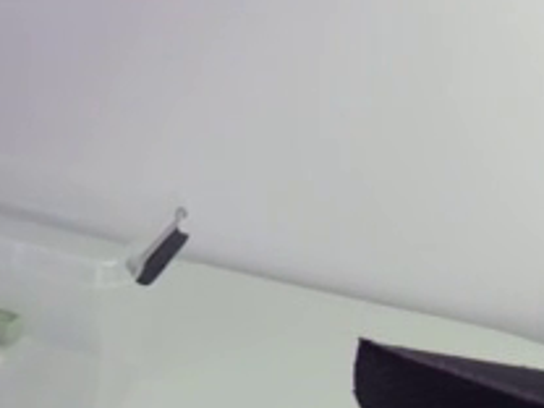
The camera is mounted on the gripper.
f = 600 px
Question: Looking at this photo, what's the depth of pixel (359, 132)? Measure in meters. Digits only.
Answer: 0.719

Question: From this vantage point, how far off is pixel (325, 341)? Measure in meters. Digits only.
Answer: 0.659

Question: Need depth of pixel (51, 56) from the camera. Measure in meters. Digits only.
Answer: 0.755

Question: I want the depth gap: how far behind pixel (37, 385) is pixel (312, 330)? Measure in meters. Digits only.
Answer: 0.266

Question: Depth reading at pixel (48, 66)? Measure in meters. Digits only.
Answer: 0.761

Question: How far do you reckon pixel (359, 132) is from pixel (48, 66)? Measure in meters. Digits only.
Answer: 0.426

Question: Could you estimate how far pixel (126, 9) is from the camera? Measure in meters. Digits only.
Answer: 0.718

